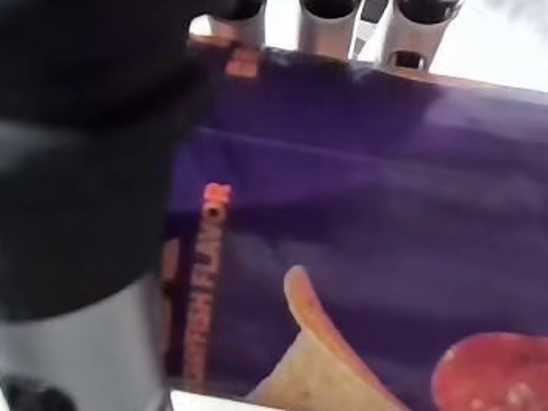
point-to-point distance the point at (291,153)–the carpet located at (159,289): Carpet not found
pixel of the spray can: No spray can in this image
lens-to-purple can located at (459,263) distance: 3.3 in
